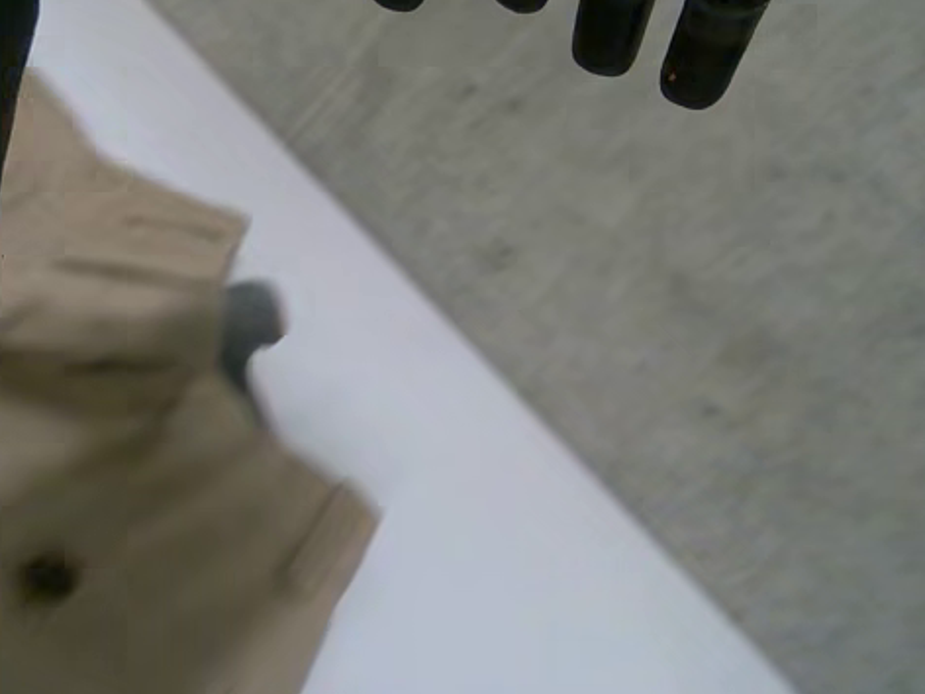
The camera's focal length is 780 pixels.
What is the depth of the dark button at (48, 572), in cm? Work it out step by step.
Actual size ≈ 1.6 cm
Endpoints: (48, 553), (48, 602)
Apparent size = 602 - 553 = 49 px
Depth = focal length * actual size / apparent size = 780 * 1.6 / 49 = 25.5 cm
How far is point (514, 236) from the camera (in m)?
0.63
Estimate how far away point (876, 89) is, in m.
0.52
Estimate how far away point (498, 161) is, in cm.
62.8
